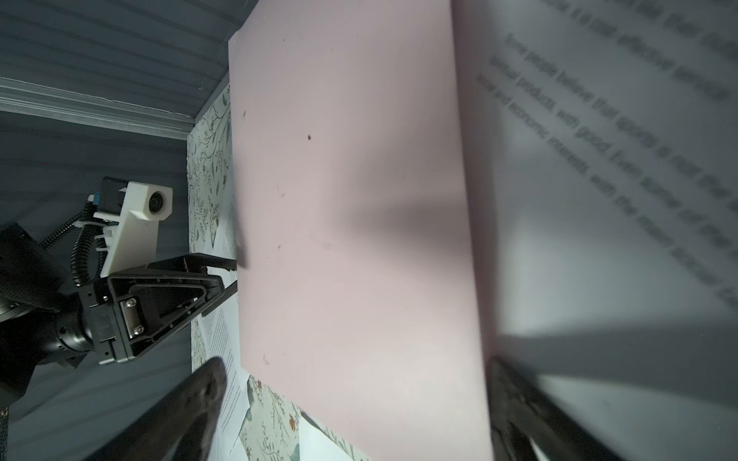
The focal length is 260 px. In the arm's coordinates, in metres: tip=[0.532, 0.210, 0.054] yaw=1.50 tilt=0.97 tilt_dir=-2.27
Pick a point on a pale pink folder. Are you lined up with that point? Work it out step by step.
Pale pink folder: pixel (359, 319)
Where the gripper would land, going straight down: (408, 347)
Gap right in the image ≈ -0.027 m
Gap up in the image ≈ 0.006 m
Image right, in the arm's axes = (cos(yaw), sin(yaw)) = (cos(1.50), sin(1.50)) = (0.071, 0.997)
Image up, in the arm's axes = (-sin(yaw), cos(yaw)) = (-0.997, 0.071)
Move = gap right · image right + gap up · image up = -0.027 · (0.071, 0.997) + 0.006 · (-0.997, 0.071) = (-0.008, -0.026) m
Goal = tip + move = (0.532, 0.210) + (-0.008, -0.026) = (0.524, 0.184) m
Length of the move = √((-0.008)² + (-0.026)²) = 0.027 m
Lined up (within 0.02 m)? 0.027 ≥ 0.02, so no
